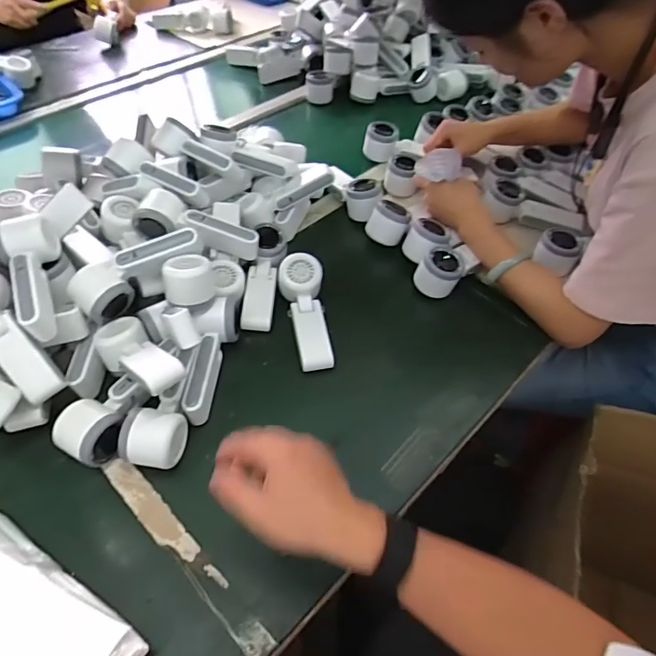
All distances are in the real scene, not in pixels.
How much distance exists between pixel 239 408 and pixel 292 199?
0.33m

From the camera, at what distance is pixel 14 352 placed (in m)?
0.52

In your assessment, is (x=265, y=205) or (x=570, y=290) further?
(x=265, y=205)

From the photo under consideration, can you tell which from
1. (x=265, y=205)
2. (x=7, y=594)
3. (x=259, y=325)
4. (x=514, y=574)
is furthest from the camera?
(x=265, y=205)

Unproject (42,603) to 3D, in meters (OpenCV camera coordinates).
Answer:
(-0.242, 0.233, 0.410)

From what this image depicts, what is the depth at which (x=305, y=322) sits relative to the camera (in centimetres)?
63.0

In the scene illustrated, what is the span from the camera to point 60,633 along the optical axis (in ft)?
1.29

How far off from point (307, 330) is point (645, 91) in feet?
1.53

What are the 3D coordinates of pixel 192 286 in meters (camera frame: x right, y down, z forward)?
(-0.163, -0.050, 0.579)

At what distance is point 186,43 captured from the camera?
4.570 feet

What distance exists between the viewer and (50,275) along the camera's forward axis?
581 millimetres

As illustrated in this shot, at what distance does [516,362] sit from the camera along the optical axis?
0.61 metres

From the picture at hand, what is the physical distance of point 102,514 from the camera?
0.50 metres

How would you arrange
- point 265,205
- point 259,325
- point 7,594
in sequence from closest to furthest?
point 7,594 < point 259,325 < point 265,205

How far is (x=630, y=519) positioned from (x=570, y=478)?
0.47 metres

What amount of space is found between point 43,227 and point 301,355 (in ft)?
1.11

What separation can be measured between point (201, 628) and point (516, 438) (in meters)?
1.04

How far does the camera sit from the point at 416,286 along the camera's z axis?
0.70 metres

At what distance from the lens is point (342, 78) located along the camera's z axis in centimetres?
107.6

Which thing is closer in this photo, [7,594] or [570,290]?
[7,594]

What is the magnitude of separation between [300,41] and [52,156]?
28.60 inches

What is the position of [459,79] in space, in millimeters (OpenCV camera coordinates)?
(282, -534, 1041)
